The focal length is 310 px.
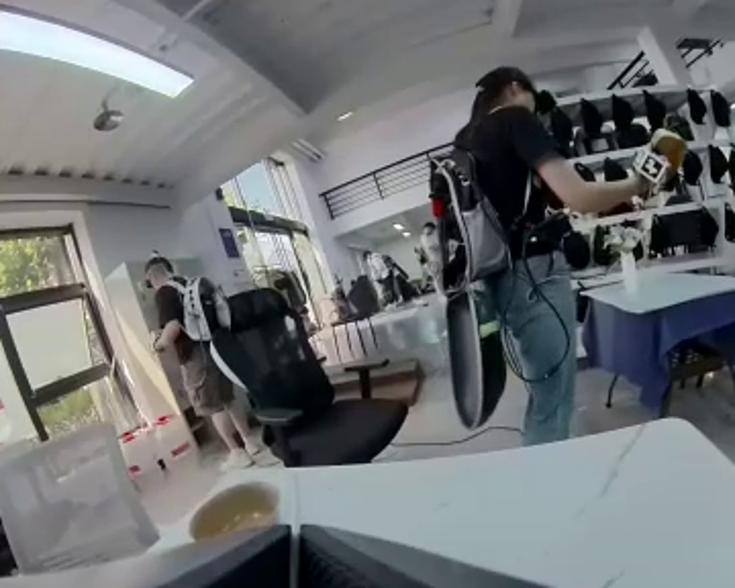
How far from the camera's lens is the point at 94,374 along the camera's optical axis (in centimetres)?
209.0

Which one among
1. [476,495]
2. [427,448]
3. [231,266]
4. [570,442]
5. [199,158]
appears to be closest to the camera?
[476,495]

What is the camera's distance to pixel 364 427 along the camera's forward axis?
1.156 meters

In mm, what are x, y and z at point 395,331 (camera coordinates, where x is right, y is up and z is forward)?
(369, -487, 4107)

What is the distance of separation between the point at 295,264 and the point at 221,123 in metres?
2.961

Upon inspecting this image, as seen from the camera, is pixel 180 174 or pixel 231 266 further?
pixel 231 266

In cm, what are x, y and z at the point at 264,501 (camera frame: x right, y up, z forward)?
(-11.9, -25.0, 30.3)

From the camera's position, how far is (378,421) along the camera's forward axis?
1178mm

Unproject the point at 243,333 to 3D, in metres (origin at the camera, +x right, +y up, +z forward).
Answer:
(-0.556, -0.166, 1.317)

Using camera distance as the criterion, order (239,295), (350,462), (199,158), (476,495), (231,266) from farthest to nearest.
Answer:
1. (231,266)
2. (199,158)
3. (239,295)
4. (350,462)
5. (476,495)

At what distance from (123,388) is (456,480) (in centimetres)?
318.2

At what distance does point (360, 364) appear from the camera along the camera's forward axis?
1.454m

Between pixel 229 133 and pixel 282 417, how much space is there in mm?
3107

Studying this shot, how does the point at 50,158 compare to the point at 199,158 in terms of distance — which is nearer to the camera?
the point at 50,158

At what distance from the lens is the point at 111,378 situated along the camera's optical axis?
222.8 centimetres

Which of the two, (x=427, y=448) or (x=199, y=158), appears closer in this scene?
(x=427, y=448)

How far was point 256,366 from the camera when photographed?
1.281 metres

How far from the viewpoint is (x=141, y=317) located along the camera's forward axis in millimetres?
2129

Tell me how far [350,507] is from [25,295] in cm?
316.4

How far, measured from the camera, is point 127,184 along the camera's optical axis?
107.21 inches

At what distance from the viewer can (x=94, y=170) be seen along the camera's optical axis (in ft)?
7.365

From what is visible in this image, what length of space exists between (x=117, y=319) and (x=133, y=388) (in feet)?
2.232

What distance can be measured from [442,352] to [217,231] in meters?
3.332
